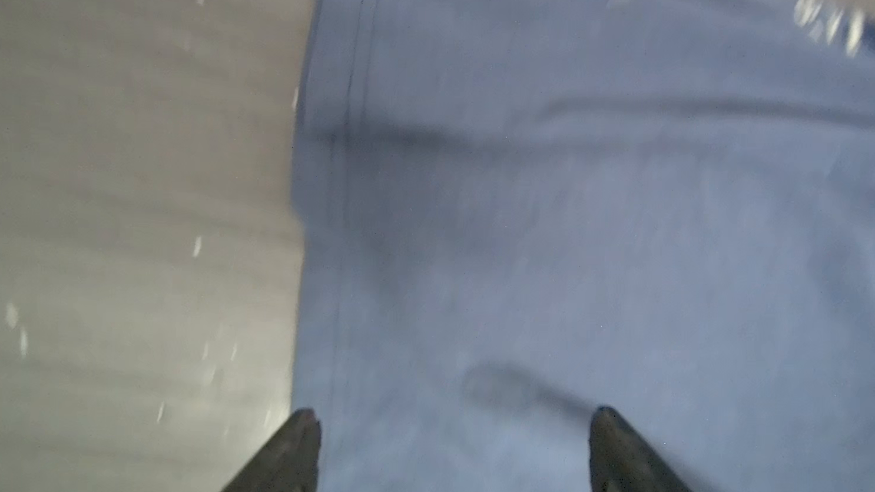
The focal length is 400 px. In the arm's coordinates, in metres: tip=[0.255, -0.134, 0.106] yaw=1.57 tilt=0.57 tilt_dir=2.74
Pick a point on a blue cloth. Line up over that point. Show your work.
Blue cloth: pixel (649, 182)
Going straight down, the gripper lands at: (392, 338)
Gap right in the picture ≈ 0.139 m
Gap up in the picture ≈ 0.071 m
Picture right, in the arm's axes = (cos(yaw), sin(yaw)) = (cos(1.57), sin(1.57)) = (0.001, 1.000)
Picture up, in the arm's axes = (-sin(yaw), cos(yaw)) = (-1.000, 0.001)
Move = gap right · picture right + gap up · picture up = 0.139 · (0.001, 1.000) + 0.071 · (-1.000, 0.001) = (-0.071, 0.139) m
Target = tip + move = (0.255, -0.134) + (-0.071, 0.139) = (0.184, 0.005) m
Distance to move = √((-0.071)² + 0.139²) = 0.156 m
Lined up before the move (within 0.02 m)? 0.156 ≥ 0.02, so no
